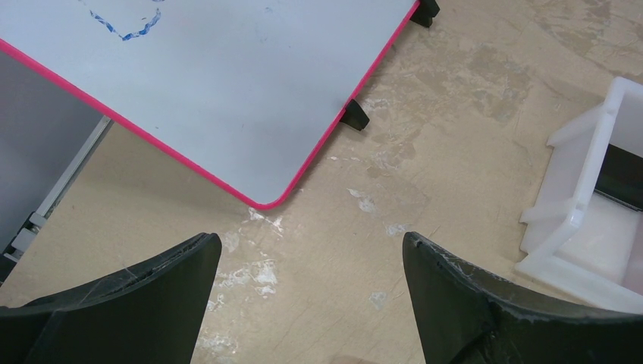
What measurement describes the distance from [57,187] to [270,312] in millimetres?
277

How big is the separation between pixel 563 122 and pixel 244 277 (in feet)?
1.227

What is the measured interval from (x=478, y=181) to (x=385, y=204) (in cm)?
10.1

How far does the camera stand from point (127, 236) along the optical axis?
0.330m

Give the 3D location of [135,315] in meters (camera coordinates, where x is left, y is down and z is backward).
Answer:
(0.049, 0.033, -0.082)

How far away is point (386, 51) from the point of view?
342 millimetres

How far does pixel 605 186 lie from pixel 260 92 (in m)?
0.352

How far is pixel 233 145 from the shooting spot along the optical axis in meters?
0.274

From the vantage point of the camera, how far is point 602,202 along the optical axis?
12.92 inches

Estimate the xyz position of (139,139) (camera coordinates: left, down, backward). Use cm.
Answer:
(20.4, -5.0, -35.2)

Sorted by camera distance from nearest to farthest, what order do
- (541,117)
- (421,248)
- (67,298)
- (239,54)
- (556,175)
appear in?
1. (67,298)
2. (421,248)
3. (239,54)
4. (556,175)
5. (541,117)

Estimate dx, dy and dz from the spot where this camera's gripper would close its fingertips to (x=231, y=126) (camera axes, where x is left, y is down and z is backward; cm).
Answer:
(7.1, -7.4, -12.1)

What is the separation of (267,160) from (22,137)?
25.8 centimetres

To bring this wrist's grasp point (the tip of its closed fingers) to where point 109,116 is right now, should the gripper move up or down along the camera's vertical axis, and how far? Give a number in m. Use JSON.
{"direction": "up", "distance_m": 0.072}

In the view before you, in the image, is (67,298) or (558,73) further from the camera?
(558,73)

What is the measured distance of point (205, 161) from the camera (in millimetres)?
265

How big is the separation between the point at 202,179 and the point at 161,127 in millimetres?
108

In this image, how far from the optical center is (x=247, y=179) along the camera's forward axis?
28.9 centimetres

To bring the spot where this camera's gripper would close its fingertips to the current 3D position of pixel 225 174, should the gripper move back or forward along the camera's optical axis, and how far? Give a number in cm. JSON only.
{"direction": "forward", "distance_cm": 12.9}

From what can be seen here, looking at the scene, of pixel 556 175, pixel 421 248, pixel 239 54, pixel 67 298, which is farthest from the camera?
pixel 556 175

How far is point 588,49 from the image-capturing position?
36.8 centimetres

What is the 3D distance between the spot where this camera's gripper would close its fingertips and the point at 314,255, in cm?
18.0

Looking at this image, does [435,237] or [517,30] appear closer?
[435,237]

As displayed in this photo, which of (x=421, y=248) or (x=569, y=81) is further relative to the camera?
(x=569, y=81)

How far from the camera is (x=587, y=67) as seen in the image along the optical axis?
0.363m

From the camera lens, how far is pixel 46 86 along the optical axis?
326 mm

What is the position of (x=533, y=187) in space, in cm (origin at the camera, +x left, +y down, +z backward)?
(-21.4, 0.3, -33.4)
